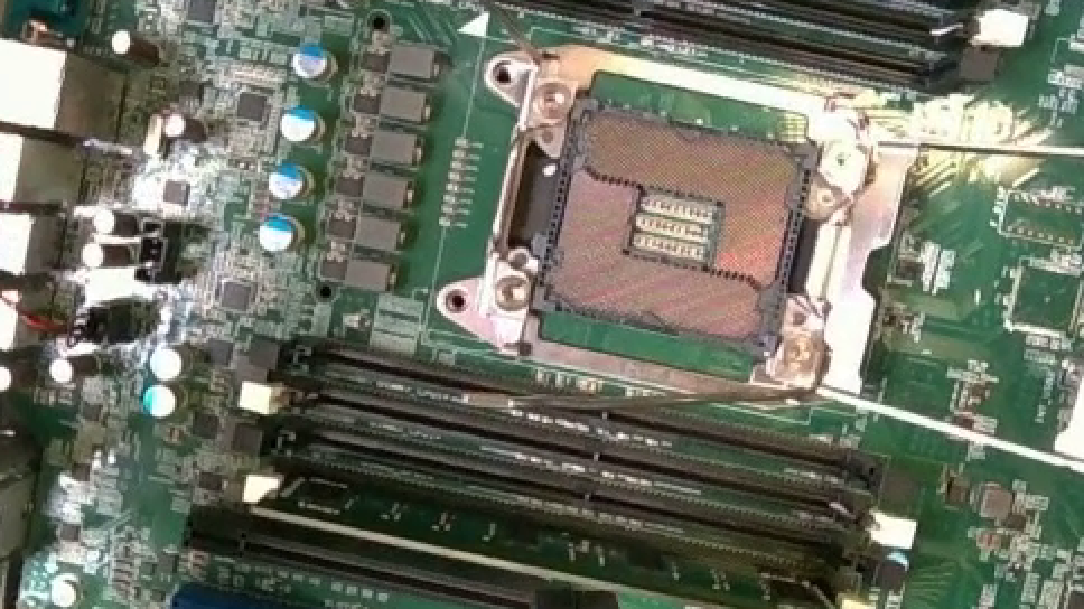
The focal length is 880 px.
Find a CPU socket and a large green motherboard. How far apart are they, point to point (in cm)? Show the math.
CPU socket: at (641, 222), depth: about 21.3 cm
Large green motherboard: at (1031, 583), depth: about 21.5 cm
Offset across the image: about 13.1 cm
Depth offset = 21.5 - 21.3 = 0.2 cm
Straight-line distance = sqrt(offset across the image^2 + depth offset^2) = sqrt(13.1^2 + 0.2^2) = 13.1 cm
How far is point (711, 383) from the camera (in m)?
0.214
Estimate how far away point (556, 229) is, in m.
0.211
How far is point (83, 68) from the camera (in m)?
0.195
